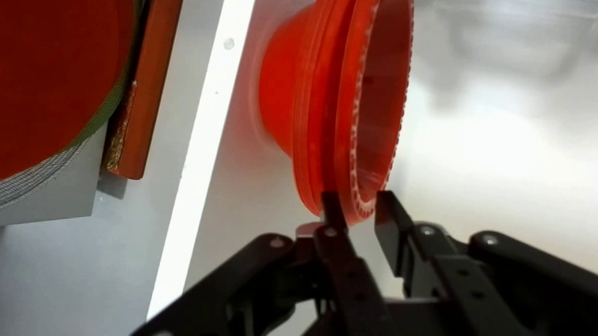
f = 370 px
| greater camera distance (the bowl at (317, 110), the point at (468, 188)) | point at (468, 188) |
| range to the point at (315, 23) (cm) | 16.1 |
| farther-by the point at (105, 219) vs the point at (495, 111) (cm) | 25.6 |
